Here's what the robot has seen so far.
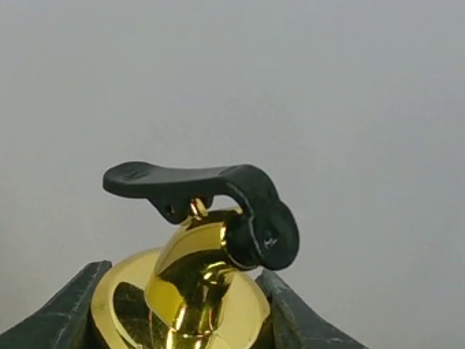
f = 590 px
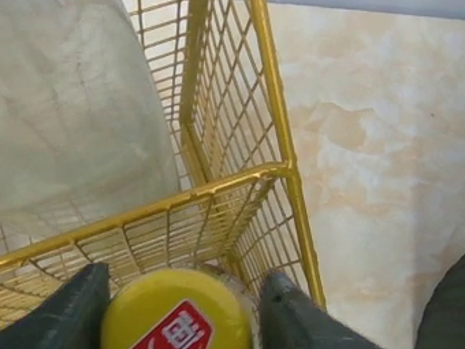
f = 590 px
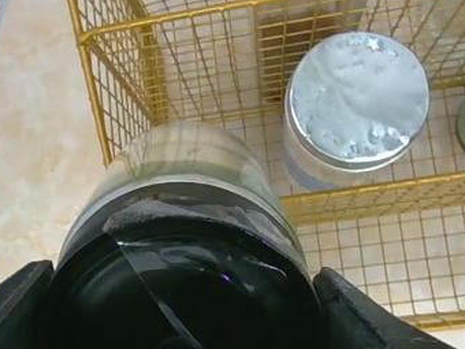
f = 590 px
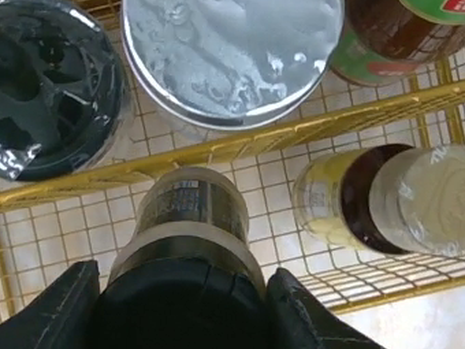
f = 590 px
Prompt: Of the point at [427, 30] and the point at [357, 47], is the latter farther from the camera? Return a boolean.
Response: true

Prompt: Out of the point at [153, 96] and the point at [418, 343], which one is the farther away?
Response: The point at [418, 343], by depth.

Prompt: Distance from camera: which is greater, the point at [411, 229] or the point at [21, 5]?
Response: That's the point at [21, 5].

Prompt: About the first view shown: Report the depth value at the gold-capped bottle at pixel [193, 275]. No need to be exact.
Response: It's 0.11 m away.

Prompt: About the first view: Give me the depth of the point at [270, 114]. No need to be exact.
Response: Close to 0.29 m.

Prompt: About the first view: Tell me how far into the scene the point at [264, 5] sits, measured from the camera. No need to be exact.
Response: Roughly 0.26 m.

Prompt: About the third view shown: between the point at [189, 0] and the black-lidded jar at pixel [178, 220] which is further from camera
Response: My answer is the point at [189, 0].

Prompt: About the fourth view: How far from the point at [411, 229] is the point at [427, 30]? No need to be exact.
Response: It's about 0.07 m.

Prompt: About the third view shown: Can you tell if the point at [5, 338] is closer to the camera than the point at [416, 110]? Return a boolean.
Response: true

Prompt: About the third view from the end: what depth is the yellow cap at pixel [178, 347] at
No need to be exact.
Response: The yellow cap at pixel [178, 347] sits about 0.12 m away.

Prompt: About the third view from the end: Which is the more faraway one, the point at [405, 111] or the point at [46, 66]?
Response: The point at [405, 111] sits farther back.

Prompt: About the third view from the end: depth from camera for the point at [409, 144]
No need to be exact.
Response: 0.38 m or so.

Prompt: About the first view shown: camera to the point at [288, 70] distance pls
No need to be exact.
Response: The camera is 0.27 m from the point at [288, 70].

